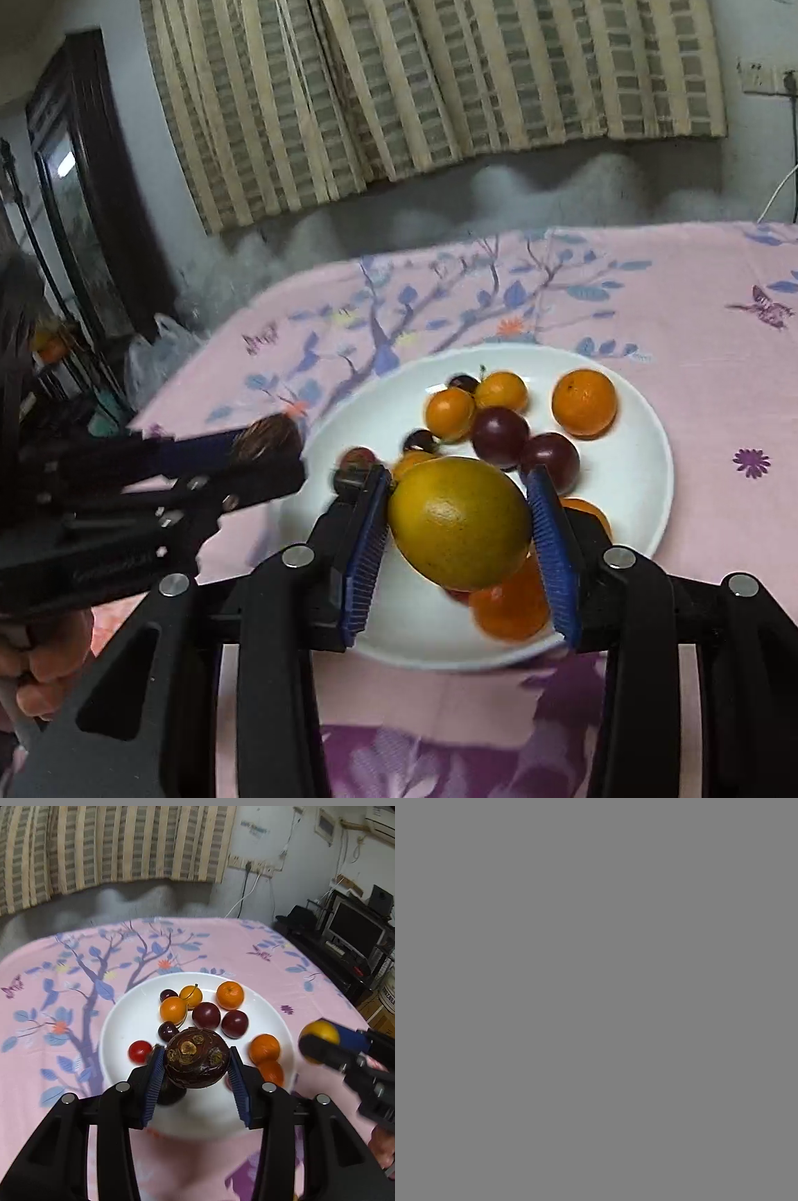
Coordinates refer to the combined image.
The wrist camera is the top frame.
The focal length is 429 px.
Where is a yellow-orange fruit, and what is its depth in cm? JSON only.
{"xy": [459, 523], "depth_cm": 10.2}
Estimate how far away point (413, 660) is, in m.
0.16
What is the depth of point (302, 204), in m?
0.92
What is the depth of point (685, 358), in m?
0.32
